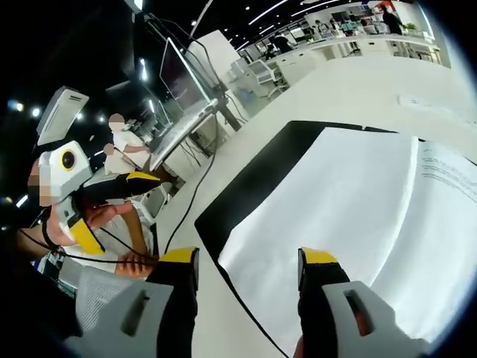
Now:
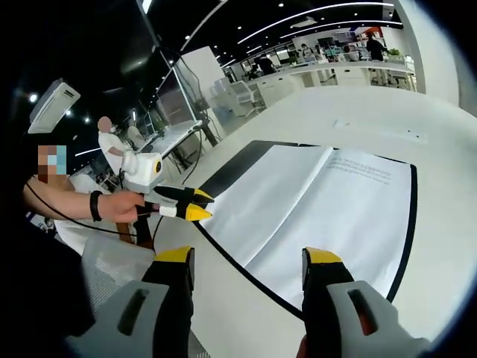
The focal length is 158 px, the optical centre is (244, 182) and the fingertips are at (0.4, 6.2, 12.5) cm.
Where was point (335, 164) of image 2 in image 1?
[434, 171]
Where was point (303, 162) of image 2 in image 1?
[383, 156]
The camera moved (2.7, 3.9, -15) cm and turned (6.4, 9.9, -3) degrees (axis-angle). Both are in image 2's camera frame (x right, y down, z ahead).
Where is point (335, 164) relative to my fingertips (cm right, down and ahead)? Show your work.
Same point in image 1: (434, 171)
Lens distortion: too large to triangulate
Depth ≈ 26.3 cm
Right of the camera ≈ 17.4 cm
Down from the camera ≈ -3.4 cm
Offset = (right, down, depth) - fingertips = (17.4, -3.4, 26.3) - (0.4, 6.2, 12.5) = (17.0, -9.6, 13.8) cm
Between the fingers? no
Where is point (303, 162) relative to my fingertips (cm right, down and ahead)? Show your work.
Same point in image 1: (383, 156)
Lens distortion: too large to triangulate
Depth ≈ 31.6 cm
Right of the camera ≈ 12.6 cm
Down from the camera ≈ -4.1 cm
Offset = (right, down, depth) - fingertips = (12.6, -4.1, 31.6) - (0.4, 6.2, 12.5) = (12.2, -10.3, 19.1) cm
Between the fingers? no
